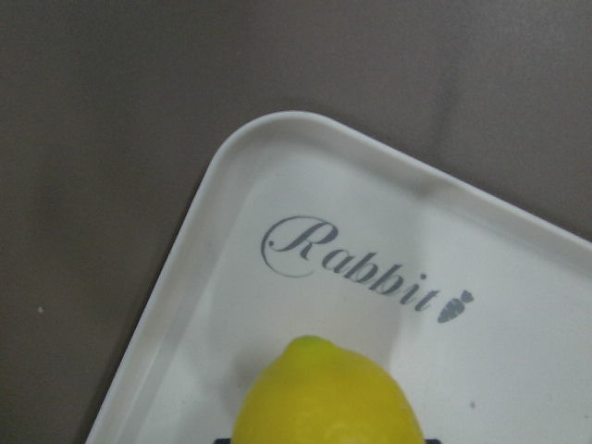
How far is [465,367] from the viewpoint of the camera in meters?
0.18

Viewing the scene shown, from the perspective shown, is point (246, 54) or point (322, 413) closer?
point (322, 413)

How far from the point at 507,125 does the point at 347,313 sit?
9.9 cm

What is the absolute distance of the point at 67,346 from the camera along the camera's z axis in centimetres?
18.0

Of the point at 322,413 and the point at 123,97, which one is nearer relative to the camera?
the point at 322,413

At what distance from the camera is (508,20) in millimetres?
169

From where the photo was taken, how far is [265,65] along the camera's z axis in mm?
171

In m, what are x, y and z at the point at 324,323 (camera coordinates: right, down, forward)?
(0.011, 0.041, 0.177)

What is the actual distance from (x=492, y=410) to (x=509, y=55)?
14.5 centimetres

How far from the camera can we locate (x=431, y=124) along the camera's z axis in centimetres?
17.2

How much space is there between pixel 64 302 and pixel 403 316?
141 mm

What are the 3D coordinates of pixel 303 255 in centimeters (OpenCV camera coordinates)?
(0.3, 1.3, 17.5)

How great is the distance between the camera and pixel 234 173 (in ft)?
0.56

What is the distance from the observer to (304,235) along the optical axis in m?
0.17

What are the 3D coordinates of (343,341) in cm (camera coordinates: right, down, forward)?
(1.9, 4.8, 17.7)

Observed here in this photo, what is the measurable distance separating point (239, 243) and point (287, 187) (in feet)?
0.10

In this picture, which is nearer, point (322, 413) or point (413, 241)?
point (322, 413)

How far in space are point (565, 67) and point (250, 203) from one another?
0.450 ft

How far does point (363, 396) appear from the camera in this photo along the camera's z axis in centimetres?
13.1

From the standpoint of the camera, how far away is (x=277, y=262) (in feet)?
0.58

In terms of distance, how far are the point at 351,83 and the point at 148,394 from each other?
0.15 m
